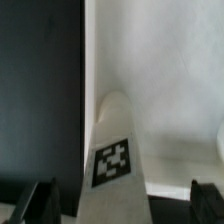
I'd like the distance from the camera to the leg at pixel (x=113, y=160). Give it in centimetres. It's 8.8 cm away.
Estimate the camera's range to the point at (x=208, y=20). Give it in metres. Its depth is about 0.134 m.
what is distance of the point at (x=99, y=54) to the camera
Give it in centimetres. 13.7 cm or so.
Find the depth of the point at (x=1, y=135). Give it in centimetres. Roughly 15.4 cm.
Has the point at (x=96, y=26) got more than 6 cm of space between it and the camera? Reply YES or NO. YES.
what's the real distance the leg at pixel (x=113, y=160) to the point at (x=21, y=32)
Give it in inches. 4.1 in or so.
